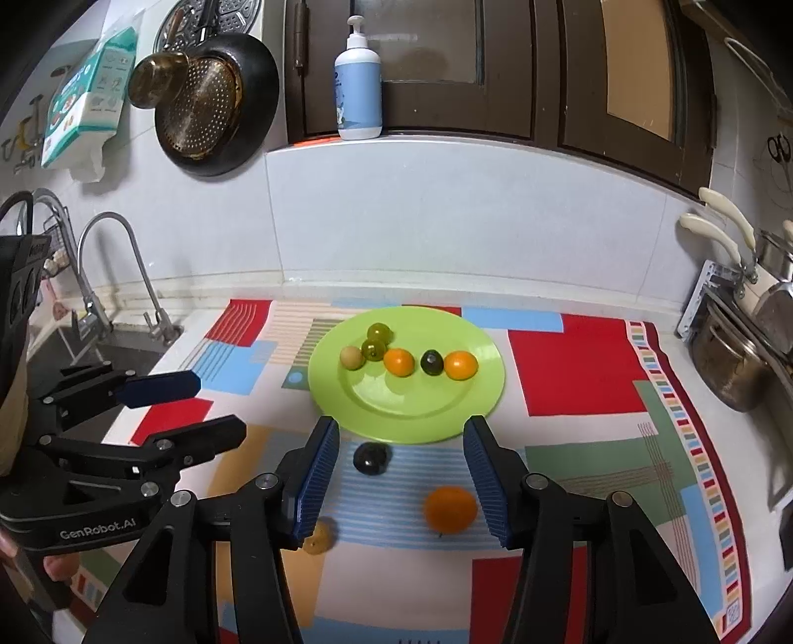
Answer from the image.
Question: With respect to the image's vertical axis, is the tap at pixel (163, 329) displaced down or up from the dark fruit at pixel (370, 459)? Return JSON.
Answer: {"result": "up"}

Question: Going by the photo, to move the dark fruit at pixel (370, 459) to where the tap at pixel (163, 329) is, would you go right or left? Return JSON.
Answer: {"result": "left"}

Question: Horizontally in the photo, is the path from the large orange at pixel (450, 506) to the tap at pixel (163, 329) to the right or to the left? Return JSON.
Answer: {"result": "left"}

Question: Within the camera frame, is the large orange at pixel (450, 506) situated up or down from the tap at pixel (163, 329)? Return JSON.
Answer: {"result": "down"}

